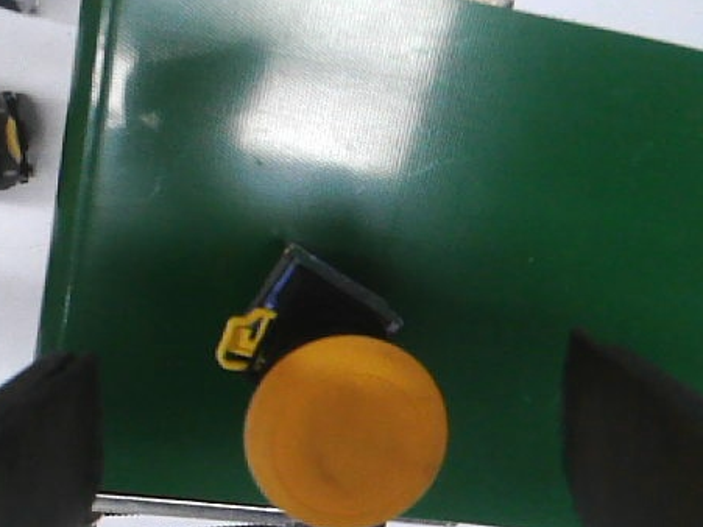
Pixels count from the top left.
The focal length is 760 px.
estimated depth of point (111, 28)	189 millimetres
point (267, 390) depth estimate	148 millimetres
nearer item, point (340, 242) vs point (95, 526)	Point (340, 242)
